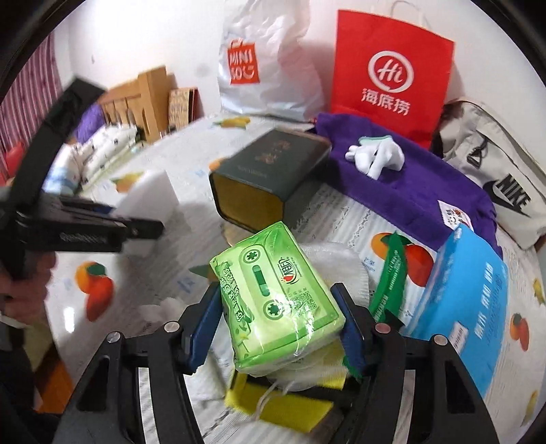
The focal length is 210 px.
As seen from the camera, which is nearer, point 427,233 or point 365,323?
point 365,323

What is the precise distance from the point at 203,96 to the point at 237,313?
2.719ft

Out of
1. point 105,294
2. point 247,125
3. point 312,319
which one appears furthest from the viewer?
point 247,125

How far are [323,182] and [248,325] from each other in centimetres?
21.8

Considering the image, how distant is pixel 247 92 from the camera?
362 millimetres

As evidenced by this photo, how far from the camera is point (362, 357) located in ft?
0.207

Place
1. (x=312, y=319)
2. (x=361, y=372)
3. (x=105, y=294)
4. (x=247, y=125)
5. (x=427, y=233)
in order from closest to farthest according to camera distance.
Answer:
(x=361, y=372)
(x=312, y=319)
(x=105, y=294)
(x=427, y=233)
(x=247, y=125)

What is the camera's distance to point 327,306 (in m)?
0.089

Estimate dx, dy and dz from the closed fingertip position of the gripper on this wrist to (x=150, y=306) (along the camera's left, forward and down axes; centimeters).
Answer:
(10.2, 0.8, 2.2)

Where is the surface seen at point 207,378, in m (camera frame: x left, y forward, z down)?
(0.051, 0.121, 0.107)

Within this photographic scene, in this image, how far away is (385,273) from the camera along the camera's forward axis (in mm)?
148

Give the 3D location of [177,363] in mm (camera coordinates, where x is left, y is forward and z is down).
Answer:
(36, 58, 47)

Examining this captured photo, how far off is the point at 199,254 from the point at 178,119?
77.6 cm

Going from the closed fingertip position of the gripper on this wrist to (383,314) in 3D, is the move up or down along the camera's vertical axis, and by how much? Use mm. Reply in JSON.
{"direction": "down", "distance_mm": 23}

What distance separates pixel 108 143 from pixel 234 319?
1.258 m

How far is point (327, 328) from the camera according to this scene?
83 mm

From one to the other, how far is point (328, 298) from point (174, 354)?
0.070 m

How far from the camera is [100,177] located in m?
0.731

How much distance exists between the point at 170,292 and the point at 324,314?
14.0cm

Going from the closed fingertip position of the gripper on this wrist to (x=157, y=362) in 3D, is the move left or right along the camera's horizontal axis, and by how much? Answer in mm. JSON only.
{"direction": "left", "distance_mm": 42}

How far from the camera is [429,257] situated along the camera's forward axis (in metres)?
0.195

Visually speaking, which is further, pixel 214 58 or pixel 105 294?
pixel 214 58

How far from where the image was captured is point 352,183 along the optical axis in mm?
235

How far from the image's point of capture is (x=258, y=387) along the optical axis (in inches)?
3.93

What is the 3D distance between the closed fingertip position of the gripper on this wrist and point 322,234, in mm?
101

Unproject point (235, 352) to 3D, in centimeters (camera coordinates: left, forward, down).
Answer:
(2.0, 8.6, 5.7)
